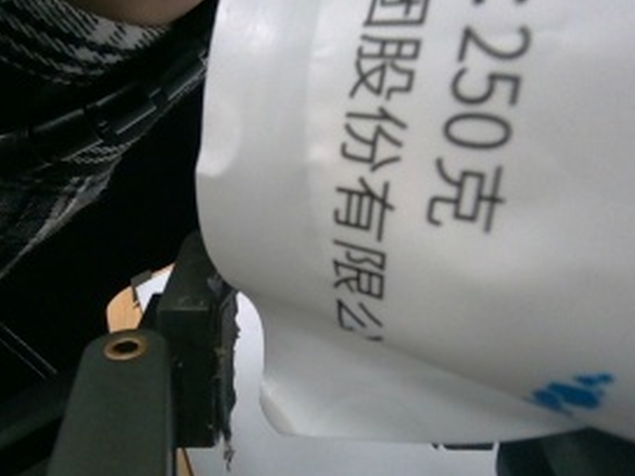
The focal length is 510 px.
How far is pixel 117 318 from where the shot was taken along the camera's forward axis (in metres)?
0.413

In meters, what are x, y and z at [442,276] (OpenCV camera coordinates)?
(0.015, 0.005, 0.065)

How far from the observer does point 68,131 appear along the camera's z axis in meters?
0.114

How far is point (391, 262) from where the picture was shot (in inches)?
2.46

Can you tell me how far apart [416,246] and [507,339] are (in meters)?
0.016

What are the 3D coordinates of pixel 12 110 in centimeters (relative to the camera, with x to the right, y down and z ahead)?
(-7.1, -3.0, 11.1)

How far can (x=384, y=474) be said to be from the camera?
20.5 centimetres

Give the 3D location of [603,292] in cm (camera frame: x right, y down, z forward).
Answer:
(2.5, 0.5, 4.8)

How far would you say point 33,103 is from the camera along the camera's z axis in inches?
4.38

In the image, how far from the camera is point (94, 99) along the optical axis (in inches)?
4.50

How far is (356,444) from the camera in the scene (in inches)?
8.65

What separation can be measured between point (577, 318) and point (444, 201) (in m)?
0.016

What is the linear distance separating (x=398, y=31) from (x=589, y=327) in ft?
0.121

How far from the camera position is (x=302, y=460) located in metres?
0.221

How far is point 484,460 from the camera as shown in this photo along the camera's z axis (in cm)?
19.8
